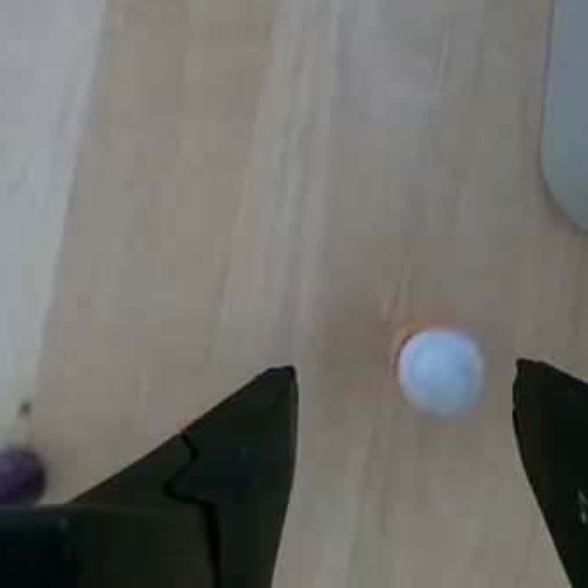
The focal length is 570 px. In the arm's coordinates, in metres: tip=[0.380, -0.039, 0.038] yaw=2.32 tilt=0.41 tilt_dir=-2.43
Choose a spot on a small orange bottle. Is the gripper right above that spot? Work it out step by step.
Small orange bottle: at (439, 369)
Spot straight below the gripper: (396, 370)
Gap right in the image: about 0.009 m
Gap up in the image: about 0.001 m
Image right, in the arm's axes = (cos(yaw), sin(yaw)) = (cos(2.32), sin(2.32)) = (-0.681, 0.732)
Image up, in the arm's axes = (-sin(yaw), cos(yaw)) = (-0.732, -0.681)
Move = gap right * image right + gap up * image up = 0.009 * (-0.681, 0.732) + 0.001 * (-0.732, -0.681) = (-0.007, 0.006) m
Goal = tip + move = (0.380, -0.039) + (-0.007, 0.006) = (0.373, -0.033) m
Distance to move = sqrt((-0.007)^2 + 0.006^2) = 0.009 m
Lined up (within 0.02 m)? 0.009 < 0.02, so yes
